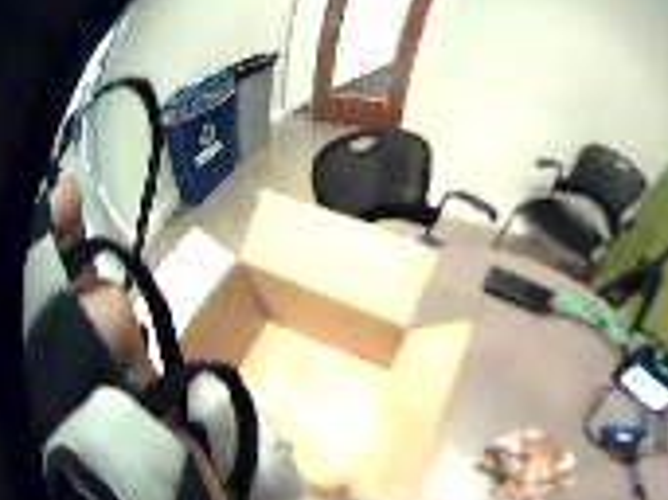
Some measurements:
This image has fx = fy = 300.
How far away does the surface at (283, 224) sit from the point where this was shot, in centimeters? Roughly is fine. About 44 centimeters
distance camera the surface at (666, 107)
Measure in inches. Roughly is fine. About 32 inches
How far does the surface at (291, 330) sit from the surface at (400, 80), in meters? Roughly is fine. About 1.66 meters
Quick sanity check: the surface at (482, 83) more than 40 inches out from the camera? Yes
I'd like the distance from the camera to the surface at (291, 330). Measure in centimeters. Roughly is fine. About 55 centimeters
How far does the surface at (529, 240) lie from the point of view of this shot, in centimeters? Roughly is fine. About 171 centimeters
